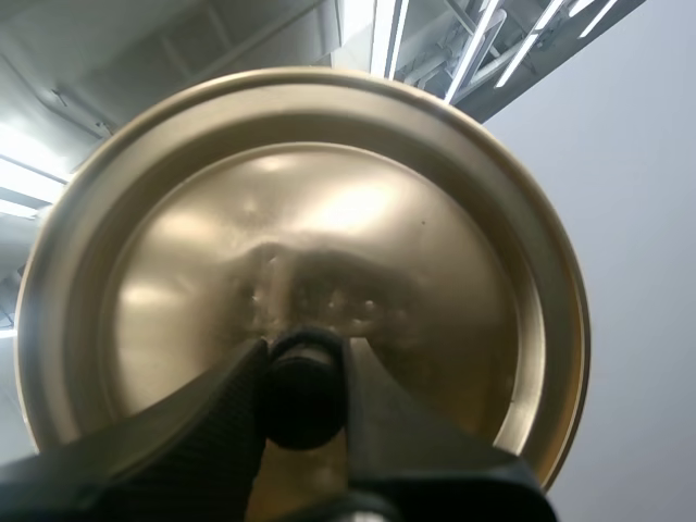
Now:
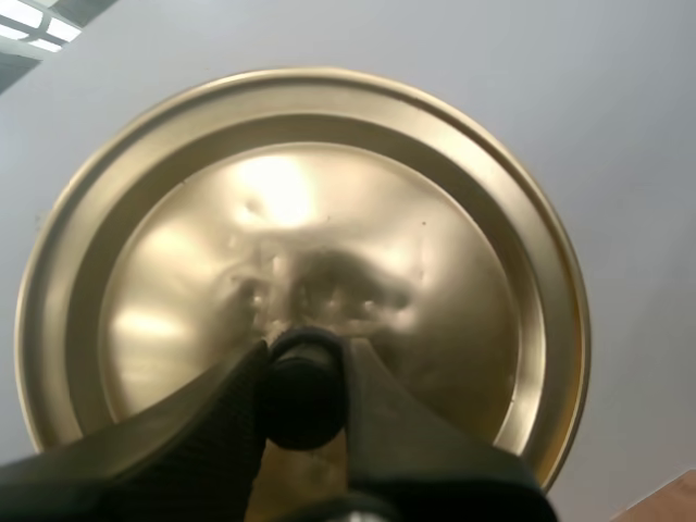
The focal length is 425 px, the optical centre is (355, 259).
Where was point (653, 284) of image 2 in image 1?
out of view
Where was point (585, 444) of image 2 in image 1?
out of view
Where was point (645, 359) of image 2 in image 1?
out of view
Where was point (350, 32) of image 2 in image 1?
hidden
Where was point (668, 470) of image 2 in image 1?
out of view
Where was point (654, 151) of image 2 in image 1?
out of view
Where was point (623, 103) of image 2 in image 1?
[664, 309]
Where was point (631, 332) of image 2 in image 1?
out of view
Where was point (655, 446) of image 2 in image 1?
out of view
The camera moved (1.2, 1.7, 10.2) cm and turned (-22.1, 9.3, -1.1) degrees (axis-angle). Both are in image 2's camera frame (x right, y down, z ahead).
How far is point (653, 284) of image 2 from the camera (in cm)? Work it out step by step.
Same point in image 1: out of view, so can't triangulate
Depth by eye ≈ 44.5 cm
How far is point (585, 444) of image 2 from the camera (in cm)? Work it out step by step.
Same point in image 1: out of view, so can't triangulate
Depth by eye ≈ 50.6 cm
